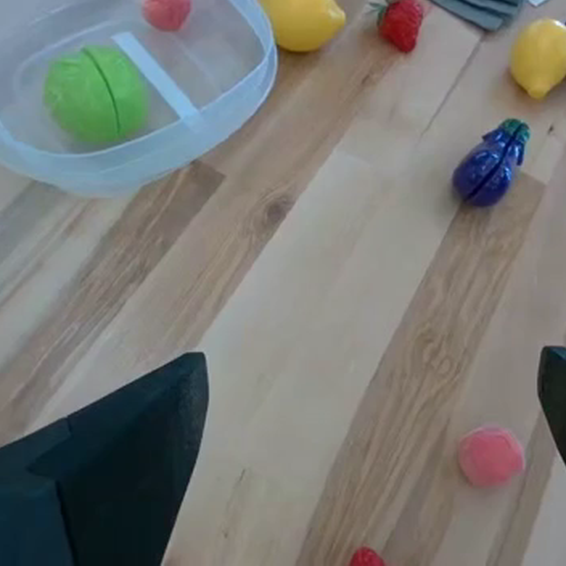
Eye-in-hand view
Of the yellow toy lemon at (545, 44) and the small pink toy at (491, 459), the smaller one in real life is the small pink toy.
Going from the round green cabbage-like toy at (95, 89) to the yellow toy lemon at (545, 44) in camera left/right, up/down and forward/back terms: 27.1 centimetres to the right, 6.3 centimetres up and 8.6 centimetres forward.
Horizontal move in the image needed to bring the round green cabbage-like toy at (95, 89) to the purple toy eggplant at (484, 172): right.
